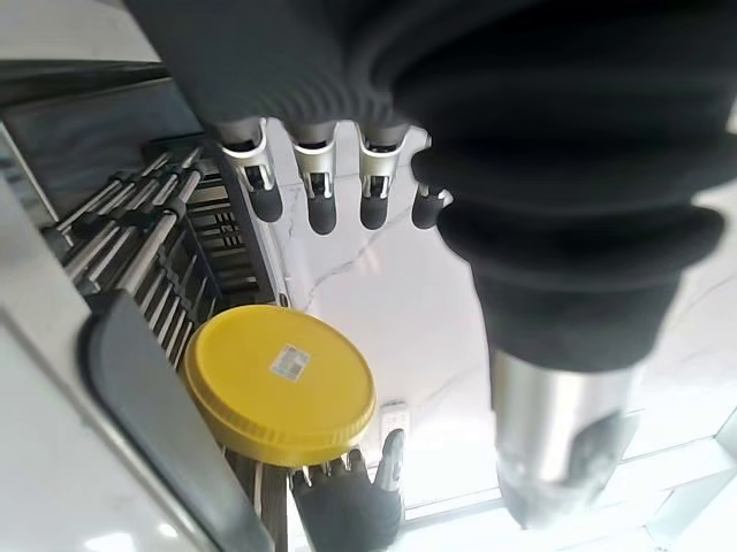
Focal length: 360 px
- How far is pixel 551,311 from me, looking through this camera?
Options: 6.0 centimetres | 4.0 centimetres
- 6.0 centimetres
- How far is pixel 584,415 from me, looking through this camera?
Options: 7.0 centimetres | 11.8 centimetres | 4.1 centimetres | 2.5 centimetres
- 7.0 centimetres
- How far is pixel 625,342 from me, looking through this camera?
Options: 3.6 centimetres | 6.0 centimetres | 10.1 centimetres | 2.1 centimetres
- 6.0 centimetres
